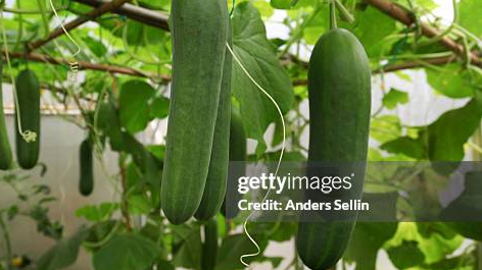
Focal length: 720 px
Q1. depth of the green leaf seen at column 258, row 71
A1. 35.6 in

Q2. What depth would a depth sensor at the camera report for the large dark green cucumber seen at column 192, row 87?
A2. 23.1 in

